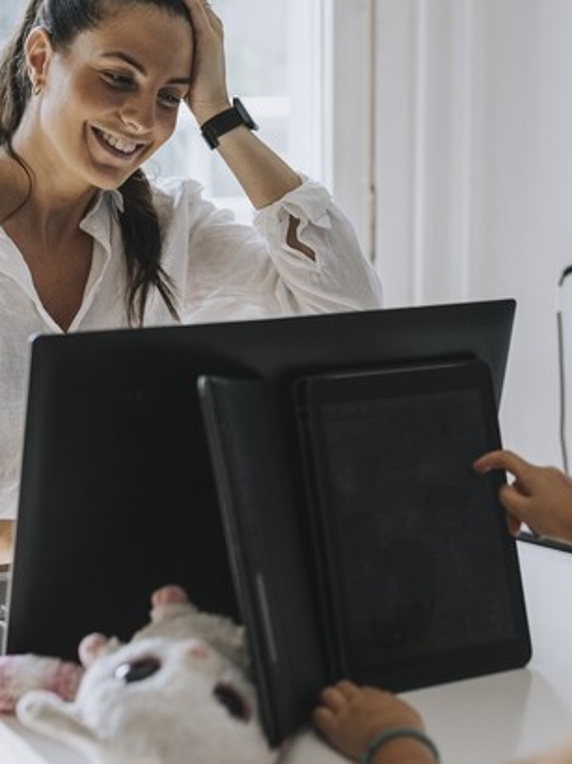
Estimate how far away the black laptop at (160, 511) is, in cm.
120.8
